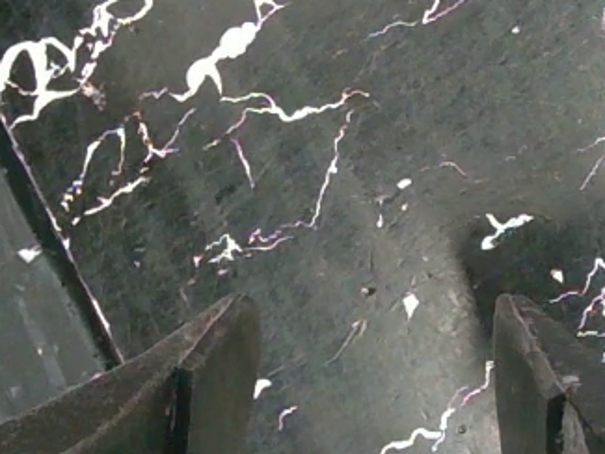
- What's the camera's distance to the spot at pixel <479, 188> (mm)?
- 221 millimetres
- In the actual world, the spot at pixel <551, 395> is how far from the spot at pixel <94, 240> (mm)?
- 213 millimetres
- How far from the camera would you say the spot at pixel <99, 447> is (mm)?
- 81 millimetres
- Quick one: depth of the spot at pixel <203, 181> (mm)?
- 261 millimetres
- Can you tell how far the spot at pixel <334, 317> is from the camera (mm)?
- 242 millimetres
